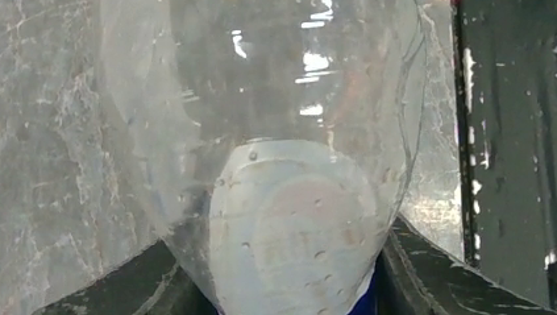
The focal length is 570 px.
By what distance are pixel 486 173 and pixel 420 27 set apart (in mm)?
108

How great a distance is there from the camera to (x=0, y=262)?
382mm

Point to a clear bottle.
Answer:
(261, 79)

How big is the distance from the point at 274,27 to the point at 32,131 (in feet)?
1.213

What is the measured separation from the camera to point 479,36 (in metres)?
0.373

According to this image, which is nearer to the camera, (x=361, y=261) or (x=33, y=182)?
(x=361, y=261)

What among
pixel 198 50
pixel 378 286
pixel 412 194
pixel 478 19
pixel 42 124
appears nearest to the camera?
pixel 198 50

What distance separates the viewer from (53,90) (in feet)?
1.364

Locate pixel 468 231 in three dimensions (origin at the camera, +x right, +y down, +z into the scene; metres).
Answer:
(0.114, 0.044, 0.338)

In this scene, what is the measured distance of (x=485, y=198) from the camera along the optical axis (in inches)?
13.45

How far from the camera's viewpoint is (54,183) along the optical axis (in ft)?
1.289

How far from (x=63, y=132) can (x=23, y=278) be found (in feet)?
0.330

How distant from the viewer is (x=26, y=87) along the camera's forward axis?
420 millimetres

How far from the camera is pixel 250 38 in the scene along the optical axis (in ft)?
0.266

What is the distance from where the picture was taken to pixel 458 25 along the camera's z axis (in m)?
0.380

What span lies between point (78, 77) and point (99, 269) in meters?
0.141

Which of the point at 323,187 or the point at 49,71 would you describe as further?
the point at 49,71

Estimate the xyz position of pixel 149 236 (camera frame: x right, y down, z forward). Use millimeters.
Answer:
(-82, 50, 370)
